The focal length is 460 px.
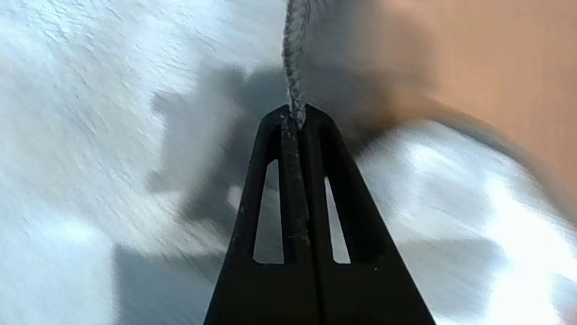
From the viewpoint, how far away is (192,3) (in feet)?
0.424

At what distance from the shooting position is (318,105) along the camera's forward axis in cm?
13.4

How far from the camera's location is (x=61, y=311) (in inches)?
5.78

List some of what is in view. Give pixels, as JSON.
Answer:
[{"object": "cloth", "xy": [498, 253]}]

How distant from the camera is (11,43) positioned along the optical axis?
0.124 meters

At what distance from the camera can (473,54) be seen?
0.135m

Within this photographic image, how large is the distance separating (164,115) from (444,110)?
3.30 inches

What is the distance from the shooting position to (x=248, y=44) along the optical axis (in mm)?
134

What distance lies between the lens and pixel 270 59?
13.5 cm

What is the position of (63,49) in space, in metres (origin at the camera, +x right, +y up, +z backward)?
(-0.064, 0.032, -0.126)

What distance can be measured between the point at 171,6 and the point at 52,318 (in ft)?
0.352

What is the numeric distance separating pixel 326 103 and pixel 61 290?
10.3 centimetres

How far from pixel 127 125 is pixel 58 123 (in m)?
0.020

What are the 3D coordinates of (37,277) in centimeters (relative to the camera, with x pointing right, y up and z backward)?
(-8.1, -3.7, -14.4)

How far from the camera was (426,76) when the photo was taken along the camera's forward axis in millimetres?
136
